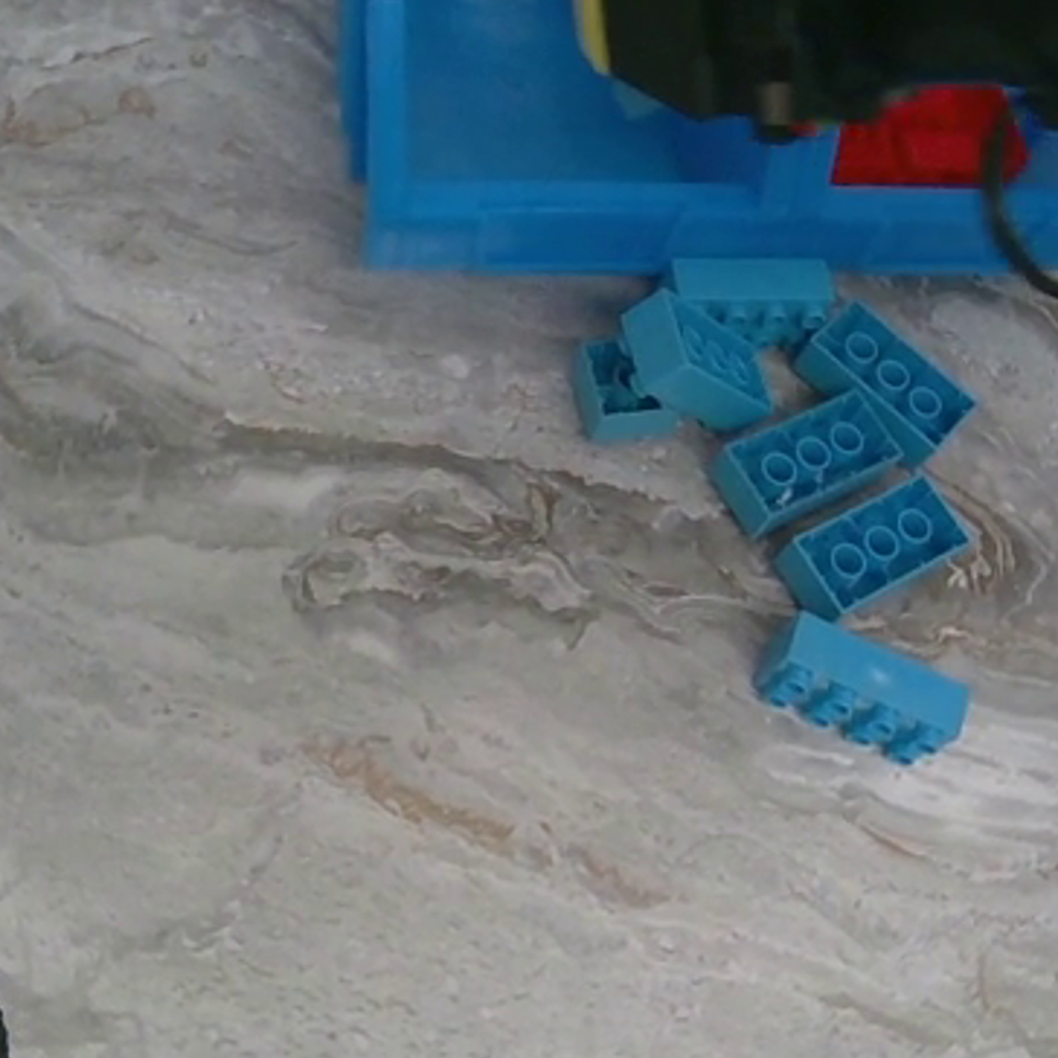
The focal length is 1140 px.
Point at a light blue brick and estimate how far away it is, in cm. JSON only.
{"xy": [853, 353], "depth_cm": 44.4}
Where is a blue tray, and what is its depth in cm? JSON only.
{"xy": [504, 158], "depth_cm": 46.4}
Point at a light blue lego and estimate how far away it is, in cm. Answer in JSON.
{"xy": [815, 457], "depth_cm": 42.1}
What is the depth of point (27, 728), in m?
0.349
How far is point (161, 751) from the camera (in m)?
0.354
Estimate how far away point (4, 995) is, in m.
0.321
